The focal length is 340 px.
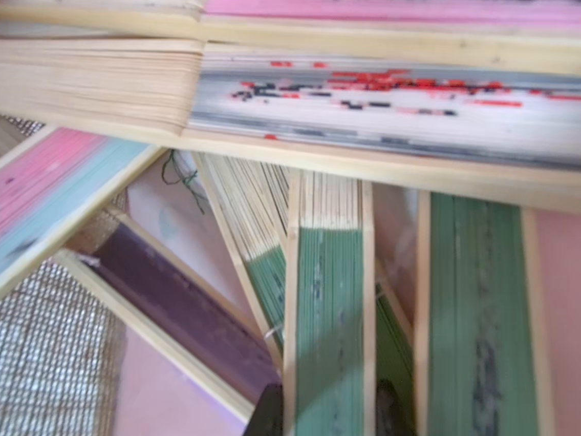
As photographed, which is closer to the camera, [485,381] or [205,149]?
[485,381]

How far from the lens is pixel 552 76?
66mm

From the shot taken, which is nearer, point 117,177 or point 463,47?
point 463,47

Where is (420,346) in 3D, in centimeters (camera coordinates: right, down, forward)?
(3.1, 2.8, 7.9)

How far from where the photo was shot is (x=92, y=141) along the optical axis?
4.50 inches

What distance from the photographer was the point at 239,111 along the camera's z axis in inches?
3.64

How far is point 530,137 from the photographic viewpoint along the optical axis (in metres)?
0.065

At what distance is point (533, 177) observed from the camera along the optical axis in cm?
6.4

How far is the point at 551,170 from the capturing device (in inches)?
2.50

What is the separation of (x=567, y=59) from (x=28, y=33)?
151mm

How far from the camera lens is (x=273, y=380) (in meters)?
0.108

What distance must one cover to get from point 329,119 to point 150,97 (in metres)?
0.053

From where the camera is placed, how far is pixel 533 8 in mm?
60

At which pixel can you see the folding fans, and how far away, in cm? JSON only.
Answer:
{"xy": [377, 110], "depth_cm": 7.8}

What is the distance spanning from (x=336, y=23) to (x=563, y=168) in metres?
0.057

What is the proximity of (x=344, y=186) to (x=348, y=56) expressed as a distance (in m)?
0.030

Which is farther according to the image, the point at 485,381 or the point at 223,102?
the point at 223,102

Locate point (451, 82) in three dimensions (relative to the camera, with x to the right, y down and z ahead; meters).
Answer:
(0.036, -0.028, 0.072)
